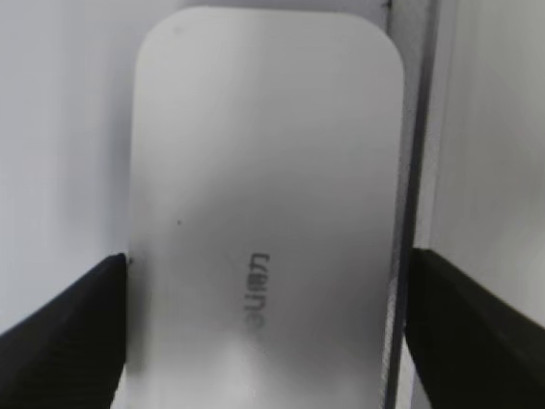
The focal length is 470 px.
[request] Quick one: the eraser seen at (265,213) nearer the lens than the surface at (16,217)?
[reply] yes
[request] How far is the surface at (64,59) from me, looking through this camera? Use a full sentence.
[reply] Along the camera's viewing axis, the surface at (64,59) is 14.0 centimetres out.
[request] I'd like to know which is nearer the camera: the surface at (296,42) or the surface at (23,241). Use a full sentence.
[reply] Between the surface at (296,42) and the surface at (23,241), the lens is nearest to the surface at (296,42).
[request] The surface at (3,356) or the surface at (122,31), farther from camera? Use a full sentence.
[reply] Comparing the surface at (3,356) with the surface at (122,31), the object at greater depth is the surface at (122,31).
[request] Does the gap between the lens and the surface at (148,108) exceed 7 centimetres?
[reply] yes
